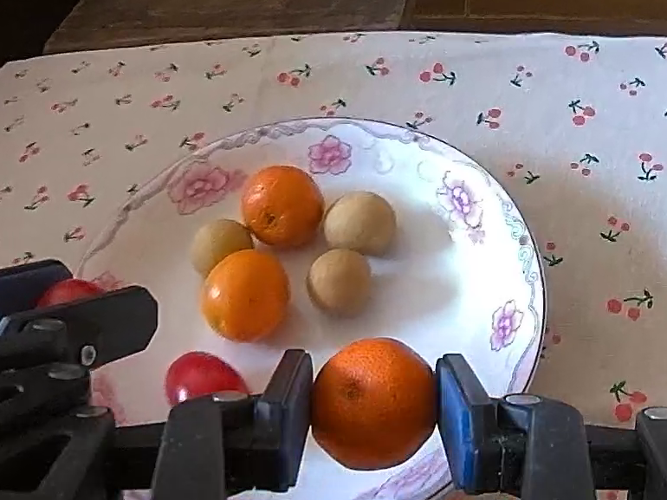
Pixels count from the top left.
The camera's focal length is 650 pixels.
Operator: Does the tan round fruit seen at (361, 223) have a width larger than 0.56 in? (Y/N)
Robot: Y
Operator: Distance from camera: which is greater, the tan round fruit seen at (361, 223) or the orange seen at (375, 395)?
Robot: Between the tan round fruit seen at (361, 223) and the orange seen at (375, 395), the greater distance from the camera belongs to the tan round fruit.
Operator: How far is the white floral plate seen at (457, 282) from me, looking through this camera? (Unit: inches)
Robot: The white floral plate seen at (457, 282) appears at a camera distance of 9.8 in.
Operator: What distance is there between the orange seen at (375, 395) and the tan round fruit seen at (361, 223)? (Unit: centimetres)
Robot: The vector from the orange seen at (375, 395) to the tan round fruit seen at (361, 223) has a length of 13.1 cm.
